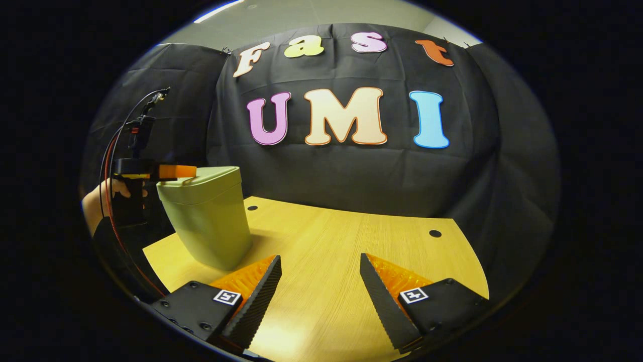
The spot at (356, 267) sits 38.4 centimeters from the camera.
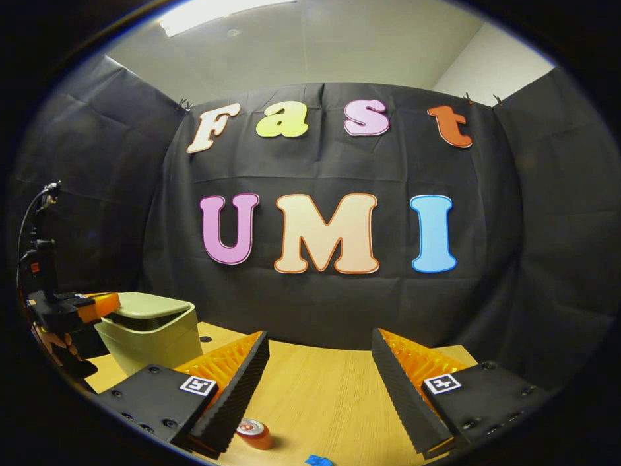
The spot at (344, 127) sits 77.0 centimeters from the camera.
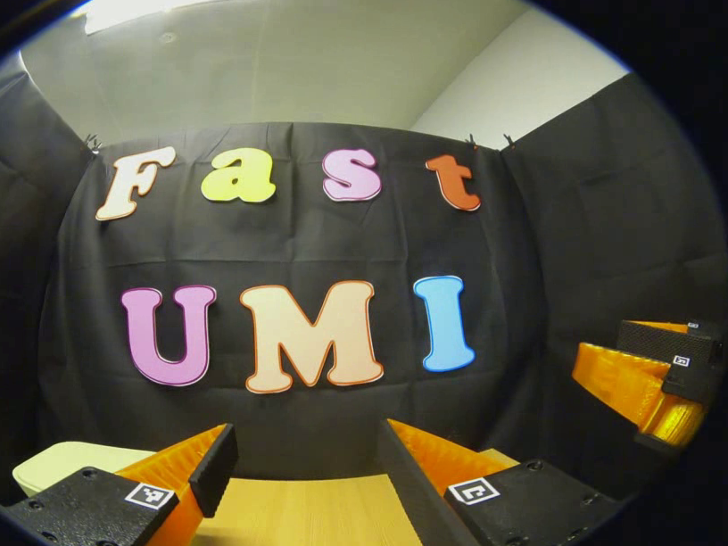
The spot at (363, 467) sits 59.8 centimeters from the camera.
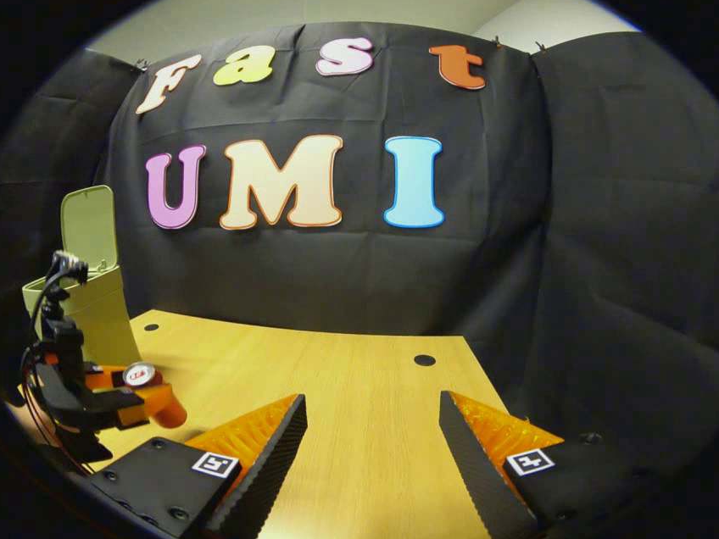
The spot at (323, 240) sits 73.1 centimeters from the camera.
